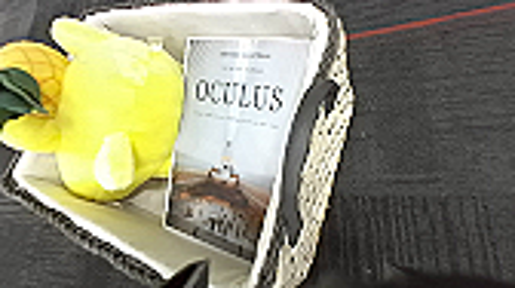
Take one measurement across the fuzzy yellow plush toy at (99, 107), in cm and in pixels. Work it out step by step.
Actual size ≈ 21.3 cm
Edges: (71, 192), (123, 38)
Size in the image = √((123 − 71)² + (192 − 38)²) = 163 px
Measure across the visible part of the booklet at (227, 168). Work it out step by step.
Actual size ≈ 25.7 cm
Edges: (215, 243), (249, 38)
Size in the image = √((249 − 215)² + (243 − 38)²) = 208 px
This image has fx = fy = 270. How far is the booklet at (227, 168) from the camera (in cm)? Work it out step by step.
Distance = focal length × actual size ÷ size in the image = 270 × 25.7 ÷ 208 = 33.4 cm
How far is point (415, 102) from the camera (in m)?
0.36
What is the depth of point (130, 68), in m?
0.31
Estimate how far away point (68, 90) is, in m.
0.31
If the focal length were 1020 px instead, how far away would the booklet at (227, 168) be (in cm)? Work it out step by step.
Distance = focal length × actual size ÷ size in the image = 1020 × 25.7 ÷ 208 = 126.0 cm
